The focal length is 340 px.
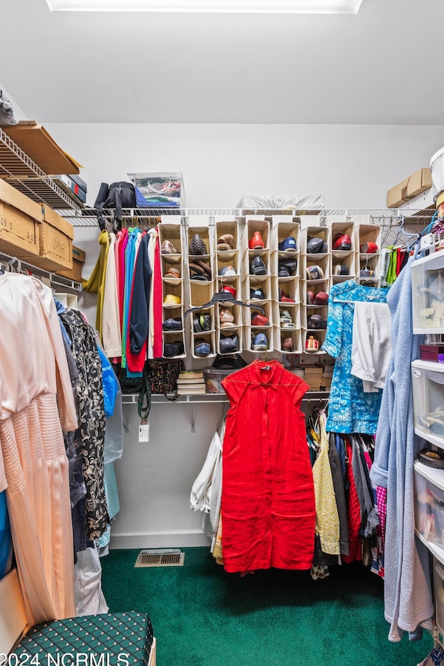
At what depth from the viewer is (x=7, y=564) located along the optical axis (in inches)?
40.4

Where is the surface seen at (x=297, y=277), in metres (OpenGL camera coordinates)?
(0.48, 0.35, -2.16)

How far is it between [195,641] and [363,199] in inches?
117

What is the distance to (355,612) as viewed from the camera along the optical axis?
1859 mm

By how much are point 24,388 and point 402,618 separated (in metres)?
1.59

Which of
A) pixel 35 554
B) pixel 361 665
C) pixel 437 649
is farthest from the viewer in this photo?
pixel 361 665

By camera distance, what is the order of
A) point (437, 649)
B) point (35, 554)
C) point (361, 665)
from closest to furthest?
1. point (35, 554)
2. point (437, 649)
3. point (361, 665)

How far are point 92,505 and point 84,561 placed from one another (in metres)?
0.45

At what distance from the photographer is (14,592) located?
102 centimetres

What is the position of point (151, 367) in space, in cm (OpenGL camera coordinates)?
(-47, -23, -225)

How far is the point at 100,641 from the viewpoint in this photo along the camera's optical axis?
3.32 feet

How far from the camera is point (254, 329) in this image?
86.8 inches

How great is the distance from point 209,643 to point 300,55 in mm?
3155

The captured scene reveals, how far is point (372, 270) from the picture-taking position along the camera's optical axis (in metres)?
2.27

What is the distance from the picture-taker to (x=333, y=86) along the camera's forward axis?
84.6 inches

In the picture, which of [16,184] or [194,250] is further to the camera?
[194,250]

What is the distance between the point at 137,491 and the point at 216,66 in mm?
2849

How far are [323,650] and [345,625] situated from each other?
8.1 inches

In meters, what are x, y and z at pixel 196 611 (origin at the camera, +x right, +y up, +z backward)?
(-0.15, -1.57, -1.86)

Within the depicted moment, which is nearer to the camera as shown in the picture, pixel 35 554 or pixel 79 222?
pixel 35 554

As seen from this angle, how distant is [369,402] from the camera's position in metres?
2.10

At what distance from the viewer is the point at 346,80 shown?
6.87 feet
